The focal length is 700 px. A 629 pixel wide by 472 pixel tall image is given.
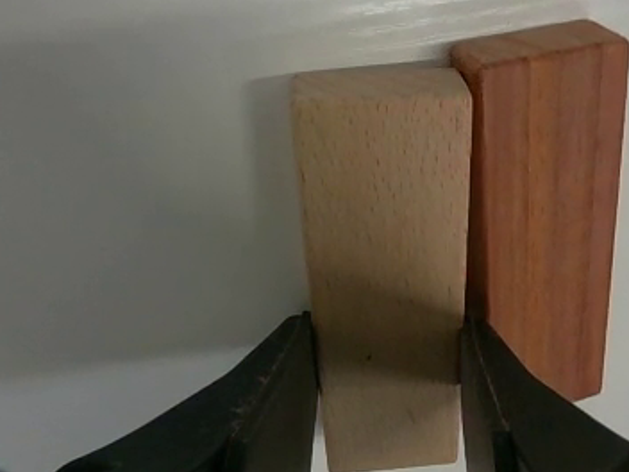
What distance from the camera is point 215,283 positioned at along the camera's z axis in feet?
0.47

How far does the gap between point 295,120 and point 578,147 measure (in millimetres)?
52

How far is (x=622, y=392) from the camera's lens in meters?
0.18

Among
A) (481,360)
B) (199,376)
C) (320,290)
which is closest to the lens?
(481,360)

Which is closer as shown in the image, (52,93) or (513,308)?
(52,93)

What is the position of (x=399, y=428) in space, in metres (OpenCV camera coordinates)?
(0.018, 0.042, 0.150)

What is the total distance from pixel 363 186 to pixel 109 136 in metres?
0.04

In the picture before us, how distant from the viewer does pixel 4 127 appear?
0.12 meters

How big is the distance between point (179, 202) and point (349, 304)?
0.119ft

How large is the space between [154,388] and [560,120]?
98 mm

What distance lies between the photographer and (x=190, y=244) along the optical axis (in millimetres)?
136

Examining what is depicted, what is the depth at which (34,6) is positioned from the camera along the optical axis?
0.365 ft

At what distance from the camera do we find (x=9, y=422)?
0.15 metres

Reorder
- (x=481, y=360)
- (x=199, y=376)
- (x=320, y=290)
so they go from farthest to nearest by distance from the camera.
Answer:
1. (x=199, y=376)
2. (x=320, y=290)
3. (x=481, y=360)

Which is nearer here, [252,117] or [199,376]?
[252,117]

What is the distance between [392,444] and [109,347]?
0.204ft

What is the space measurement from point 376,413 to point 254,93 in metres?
0.07

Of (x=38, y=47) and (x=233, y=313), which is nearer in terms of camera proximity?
(x=38, y=47)

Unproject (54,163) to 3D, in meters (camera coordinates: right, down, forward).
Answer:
(-0.043, -0.012, 0.124)

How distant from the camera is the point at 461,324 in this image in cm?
13.2

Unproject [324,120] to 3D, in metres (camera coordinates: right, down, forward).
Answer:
(0.002, -0.019, 0.116)

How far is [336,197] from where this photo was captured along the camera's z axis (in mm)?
123

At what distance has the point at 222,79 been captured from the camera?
4.78 inches
